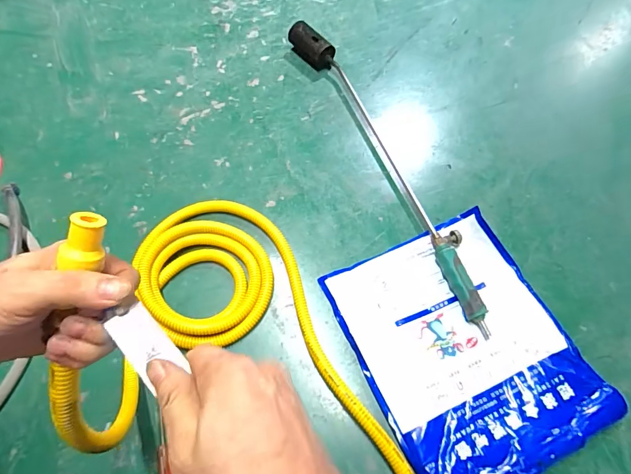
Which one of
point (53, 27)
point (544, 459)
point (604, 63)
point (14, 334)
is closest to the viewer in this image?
point (14, 334)

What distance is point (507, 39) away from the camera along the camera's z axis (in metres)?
0.840

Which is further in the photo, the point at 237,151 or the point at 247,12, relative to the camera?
the point at 247,12

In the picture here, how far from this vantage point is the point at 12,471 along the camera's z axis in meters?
0.514

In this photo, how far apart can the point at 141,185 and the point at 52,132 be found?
0.240m

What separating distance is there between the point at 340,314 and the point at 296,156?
1.002 feet

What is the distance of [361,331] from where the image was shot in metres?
0.566

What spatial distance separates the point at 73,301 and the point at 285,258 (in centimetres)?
41.6

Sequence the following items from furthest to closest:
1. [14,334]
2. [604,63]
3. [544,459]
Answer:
[604,63]
[544,459]
[14,334]

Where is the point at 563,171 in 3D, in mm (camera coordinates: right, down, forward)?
(433, -115, 684)

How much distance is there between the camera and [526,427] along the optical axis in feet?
1.654

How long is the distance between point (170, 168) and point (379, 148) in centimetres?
38.5

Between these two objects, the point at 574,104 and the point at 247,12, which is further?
the point at 247,12

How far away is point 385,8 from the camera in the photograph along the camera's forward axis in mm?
890

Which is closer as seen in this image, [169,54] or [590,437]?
[590,437]

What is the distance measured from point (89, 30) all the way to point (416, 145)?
768mm

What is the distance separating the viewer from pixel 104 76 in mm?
816

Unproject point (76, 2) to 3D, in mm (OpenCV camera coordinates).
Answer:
(-558, -548, 915)

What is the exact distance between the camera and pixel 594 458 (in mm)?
508

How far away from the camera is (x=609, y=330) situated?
57.8 cm

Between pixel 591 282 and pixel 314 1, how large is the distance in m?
0.815

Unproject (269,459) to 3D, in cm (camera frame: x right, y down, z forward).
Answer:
(-2.0, 9.8, 17.2)

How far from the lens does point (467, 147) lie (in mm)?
722
